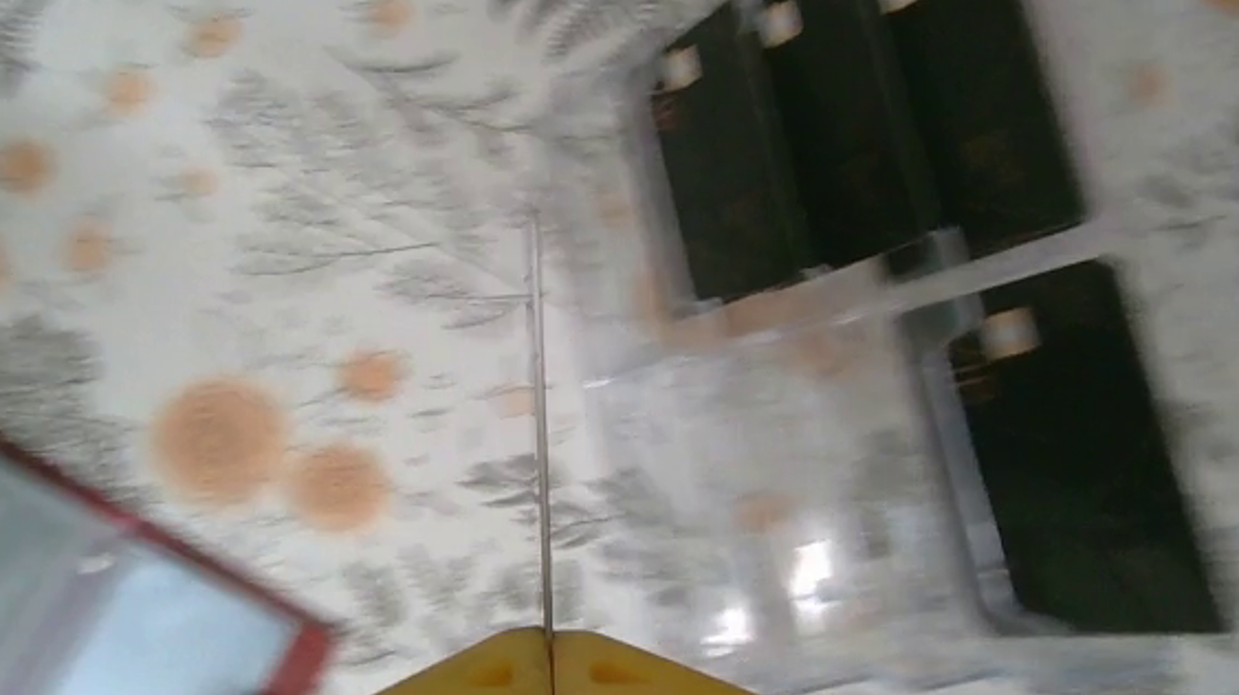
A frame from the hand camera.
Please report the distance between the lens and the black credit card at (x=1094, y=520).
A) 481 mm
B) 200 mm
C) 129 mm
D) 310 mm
B
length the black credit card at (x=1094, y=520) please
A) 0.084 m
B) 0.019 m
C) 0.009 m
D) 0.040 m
A
